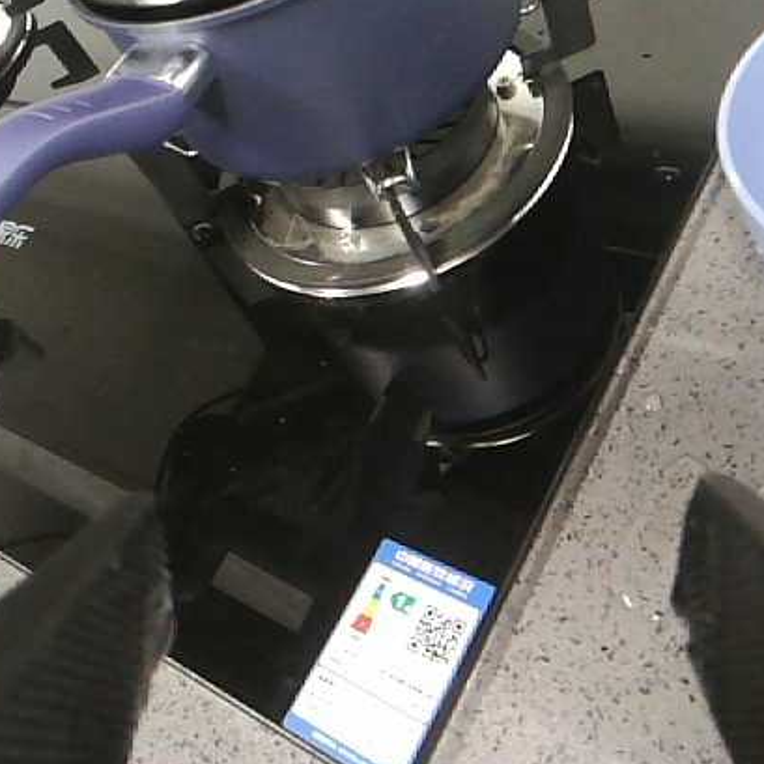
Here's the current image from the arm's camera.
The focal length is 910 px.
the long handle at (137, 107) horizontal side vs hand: left
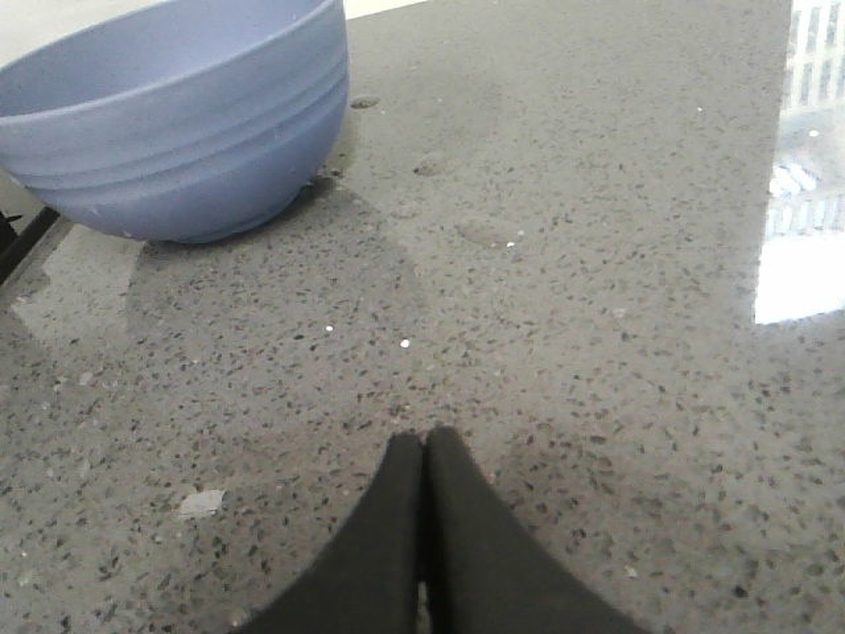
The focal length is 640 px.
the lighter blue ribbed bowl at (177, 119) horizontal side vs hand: left
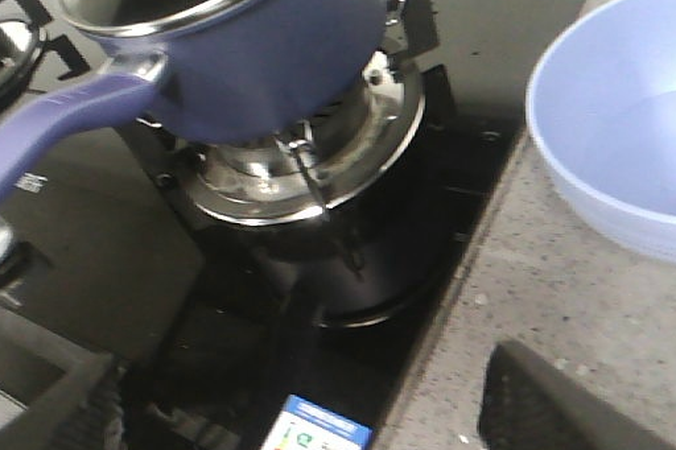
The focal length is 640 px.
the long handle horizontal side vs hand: left
